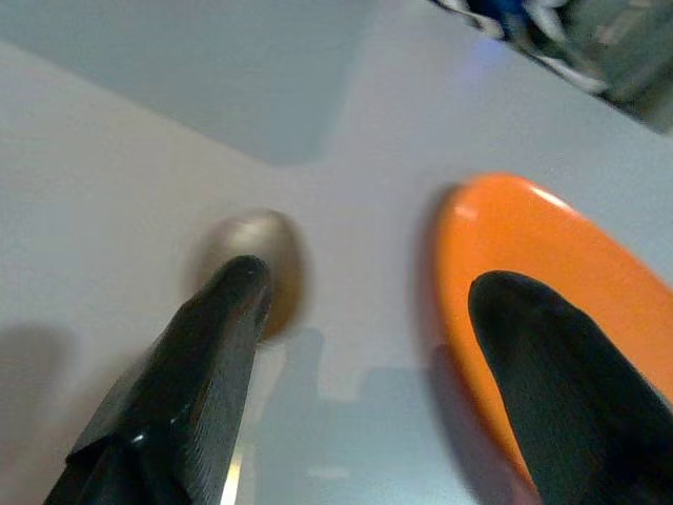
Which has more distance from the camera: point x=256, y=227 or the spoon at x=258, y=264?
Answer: point x=256, y=227
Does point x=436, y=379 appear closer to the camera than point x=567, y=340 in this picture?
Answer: no
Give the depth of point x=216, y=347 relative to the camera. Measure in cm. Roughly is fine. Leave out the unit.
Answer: 7
